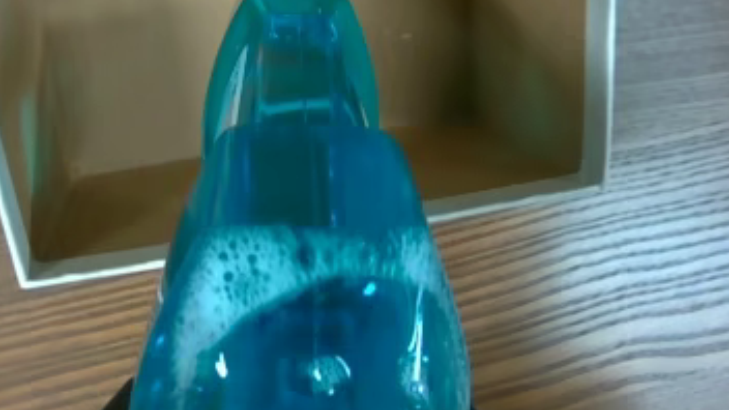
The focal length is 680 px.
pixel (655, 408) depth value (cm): 41
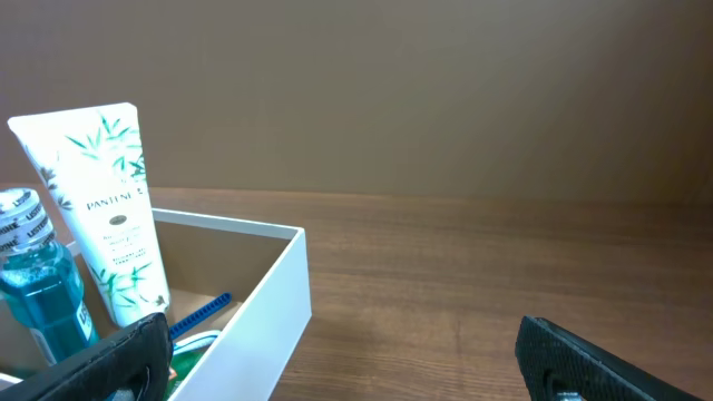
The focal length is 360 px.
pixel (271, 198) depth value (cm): 62
